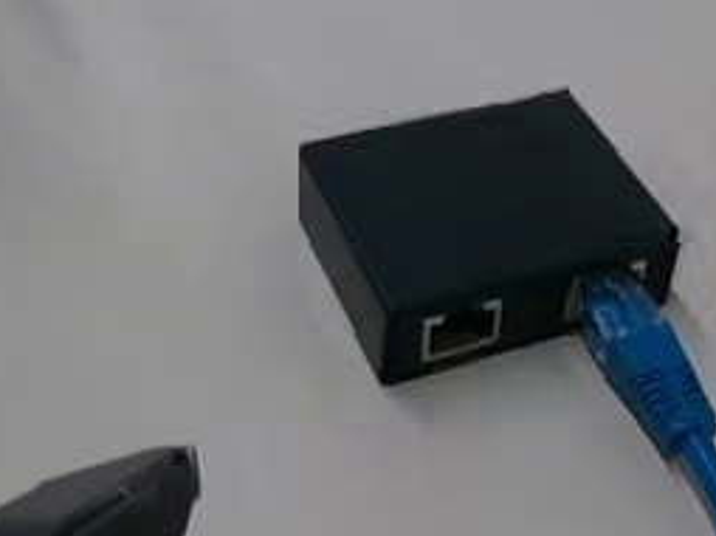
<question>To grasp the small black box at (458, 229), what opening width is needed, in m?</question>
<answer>0.057 metres</answer>
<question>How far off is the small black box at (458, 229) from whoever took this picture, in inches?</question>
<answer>7.3 inches</answer>
